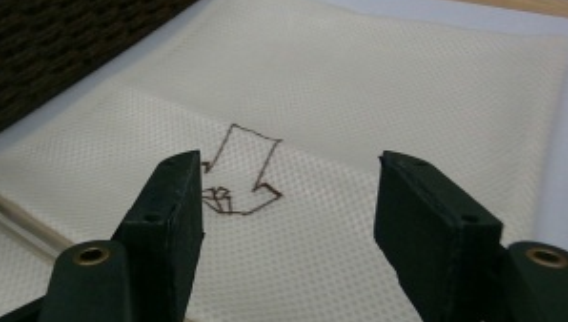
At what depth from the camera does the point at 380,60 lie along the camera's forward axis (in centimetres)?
31.7

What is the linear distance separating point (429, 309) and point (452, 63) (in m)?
0.27

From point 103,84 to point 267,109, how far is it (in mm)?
134

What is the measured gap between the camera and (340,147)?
0.25 metres

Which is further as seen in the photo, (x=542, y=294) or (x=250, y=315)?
(x=250, y=315)

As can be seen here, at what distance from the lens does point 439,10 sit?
0.38m

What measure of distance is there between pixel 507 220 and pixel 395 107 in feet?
0.33

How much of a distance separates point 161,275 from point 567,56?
0.33 m

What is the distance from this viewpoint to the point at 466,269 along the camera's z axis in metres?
0.07

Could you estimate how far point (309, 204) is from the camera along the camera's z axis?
221mm

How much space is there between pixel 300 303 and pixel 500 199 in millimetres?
118

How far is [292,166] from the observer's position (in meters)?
0.24

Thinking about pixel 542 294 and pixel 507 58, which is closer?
pixel 542 294

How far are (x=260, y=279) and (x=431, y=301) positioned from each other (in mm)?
123

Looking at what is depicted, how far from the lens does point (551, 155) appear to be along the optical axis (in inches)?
9.62

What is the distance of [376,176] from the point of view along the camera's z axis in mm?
231

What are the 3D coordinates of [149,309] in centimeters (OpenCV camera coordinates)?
(-2.5, 2.8, 7.5)

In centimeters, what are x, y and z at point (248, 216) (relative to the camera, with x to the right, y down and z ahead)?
(-1.9, 2.9, 21.6)

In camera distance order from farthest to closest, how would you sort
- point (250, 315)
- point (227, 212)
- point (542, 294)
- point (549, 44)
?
point (549, 44), point (227, 212), point (250, 315), point (542, 294)

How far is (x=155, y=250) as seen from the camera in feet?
0.24

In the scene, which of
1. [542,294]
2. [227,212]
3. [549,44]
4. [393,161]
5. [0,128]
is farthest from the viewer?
[549,44]

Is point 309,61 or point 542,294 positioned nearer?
point 542,294

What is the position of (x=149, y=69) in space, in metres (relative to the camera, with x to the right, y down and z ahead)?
(-0.107, -0.073, 0.323)
